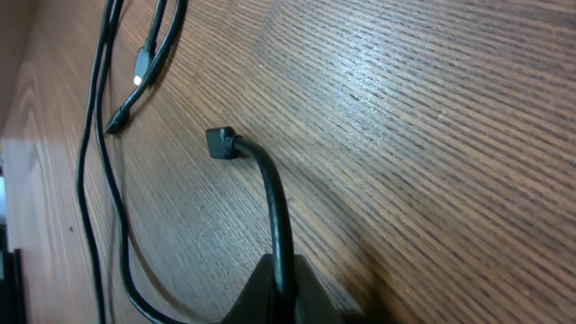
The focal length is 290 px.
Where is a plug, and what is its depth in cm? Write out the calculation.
Position in the image: (220, 136)
Edge pixels: (222, 127), (226, 158)
Size in the image = sqrt((226 - 222)**2 + (158 - 127)**2) = 31 px
Actual size ~ 1.4 cm
Depth = focal length * actual size / size in the image = 290 * 1.4 / 31 = 13.1 cm
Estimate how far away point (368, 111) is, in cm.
10.4
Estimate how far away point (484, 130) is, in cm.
8.1
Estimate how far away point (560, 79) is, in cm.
7.3
